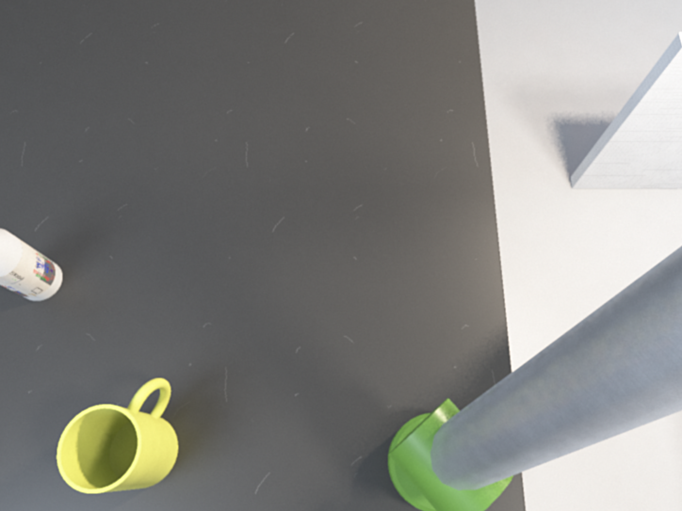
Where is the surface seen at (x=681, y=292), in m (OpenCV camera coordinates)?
(0.119, 0.013, 0.183)

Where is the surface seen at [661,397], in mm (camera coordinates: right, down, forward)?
(128, 57, 208)

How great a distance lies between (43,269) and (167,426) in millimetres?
223

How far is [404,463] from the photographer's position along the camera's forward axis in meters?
0.42

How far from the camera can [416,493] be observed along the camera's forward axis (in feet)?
1.61

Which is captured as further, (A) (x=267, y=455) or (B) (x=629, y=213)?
(B) (x=629, y=213)

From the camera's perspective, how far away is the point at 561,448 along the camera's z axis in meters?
0.28

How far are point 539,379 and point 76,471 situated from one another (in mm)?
409

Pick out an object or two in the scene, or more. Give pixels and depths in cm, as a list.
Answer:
- bottle (10, 263): 53.1 cm
- mug (114, 445): 54.3 cm

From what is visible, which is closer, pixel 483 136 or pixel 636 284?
pixel 636 284

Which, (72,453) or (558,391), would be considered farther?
(72,453)

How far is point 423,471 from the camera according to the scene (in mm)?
411

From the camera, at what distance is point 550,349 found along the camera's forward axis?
268 mm

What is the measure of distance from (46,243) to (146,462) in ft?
1.04

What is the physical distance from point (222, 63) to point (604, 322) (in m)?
0.65

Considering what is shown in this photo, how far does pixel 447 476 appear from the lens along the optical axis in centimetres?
39.0

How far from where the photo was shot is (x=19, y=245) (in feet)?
1.78

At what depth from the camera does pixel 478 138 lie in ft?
2.22
